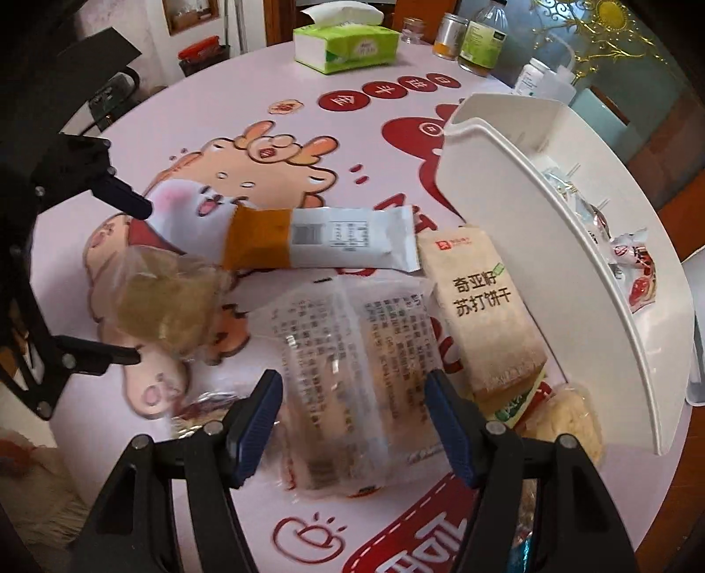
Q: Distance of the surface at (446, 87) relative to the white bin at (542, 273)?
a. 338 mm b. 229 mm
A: a. 338 mm
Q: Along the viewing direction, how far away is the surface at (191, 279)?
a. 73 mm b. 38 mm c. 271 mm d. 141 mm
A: d. 141 mm
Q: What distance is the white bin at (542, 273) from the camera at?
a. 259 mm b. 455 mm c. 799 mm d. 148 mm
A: d. 148 mm
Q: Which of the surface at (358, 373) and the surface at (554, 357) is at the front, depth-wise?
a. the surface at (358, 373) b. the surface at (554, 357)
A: a. the surface at (358, 373)
